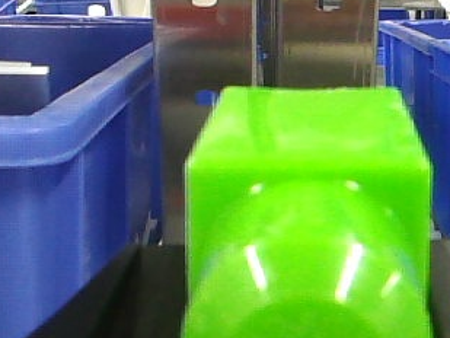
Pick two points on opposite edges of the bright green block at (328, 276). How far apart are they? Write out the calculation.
True size ≈ 3.0 cm
Opposite edges: (187, 276), (430, 276)
Apparent size = 430 − 187 = 243 px
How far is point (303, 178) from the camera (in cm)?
9.1
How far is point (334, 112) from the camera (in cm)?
10.7
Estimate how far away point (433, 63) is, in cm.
51.9
